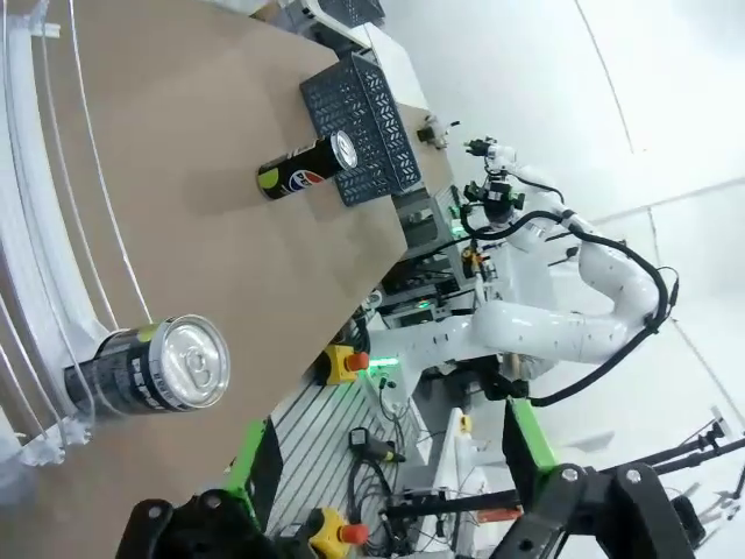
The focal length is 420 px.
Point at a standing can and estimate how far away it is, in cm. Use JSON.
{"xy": [304, 169], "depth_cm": 56.0}
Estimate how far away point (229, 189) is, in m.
0.514
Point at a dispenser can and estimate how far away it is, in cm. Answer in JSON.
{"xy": [151, 367], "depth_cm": 20.4}
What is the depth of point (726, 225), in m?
2.817
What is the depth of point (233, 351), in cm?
45.9
